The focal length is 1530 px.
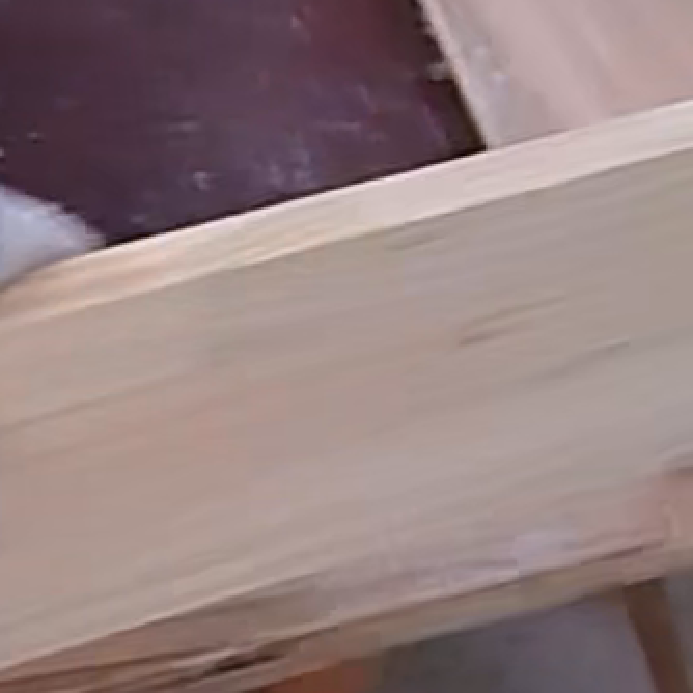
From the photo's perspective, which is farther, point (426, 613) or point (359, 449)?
point (426, 613)

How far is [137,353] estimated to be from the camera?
320mm

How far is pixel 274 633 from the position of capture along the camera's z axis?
1.543 ft

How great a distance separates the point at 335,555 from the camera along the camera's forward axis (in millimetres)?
405

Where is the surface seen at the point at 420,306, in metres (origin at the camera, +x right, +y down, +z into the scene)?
(0.017, -0.009, 0.344)

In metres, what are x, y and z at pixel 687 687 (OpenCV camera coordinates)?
(0.216, 0.216, 0.962)

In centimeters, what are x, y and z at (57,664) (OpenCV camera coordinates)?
(-8.7, 9.6, 45.5)

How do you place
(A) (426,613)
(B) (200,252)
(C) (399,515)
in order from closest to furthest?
(B) (200,252) → (C) (399,515) → (A) (426,613)

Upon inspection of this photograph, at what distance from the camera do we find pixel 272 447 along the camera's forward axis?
1.190 ft

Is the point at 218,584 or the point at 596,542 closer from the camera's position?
the point at 218,584

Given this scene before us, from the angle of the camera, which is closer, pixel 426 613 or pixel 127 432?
pixel 127 432

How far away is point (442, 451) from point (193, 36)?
293mm

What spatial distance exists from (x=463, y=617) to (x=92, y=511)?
7.37 inches

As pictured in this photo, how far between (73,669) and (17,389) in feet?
0.553

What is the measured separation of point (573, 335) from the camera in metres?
0.372

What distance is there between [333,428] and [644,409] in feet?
0.303

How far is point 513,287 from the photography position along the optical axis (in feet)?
1.150

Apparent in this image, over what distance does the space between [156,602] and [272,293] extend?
10.9 cm

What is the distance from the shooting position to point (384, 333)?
1.138ft

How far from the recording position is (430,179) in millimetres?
328

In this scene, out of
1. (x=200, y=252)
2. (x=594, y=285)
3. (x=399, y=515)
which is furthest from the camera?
(x=399, y=515)

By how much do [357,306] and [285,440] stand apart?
0.044 metres

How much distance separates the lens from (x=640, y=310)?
376 millimetres
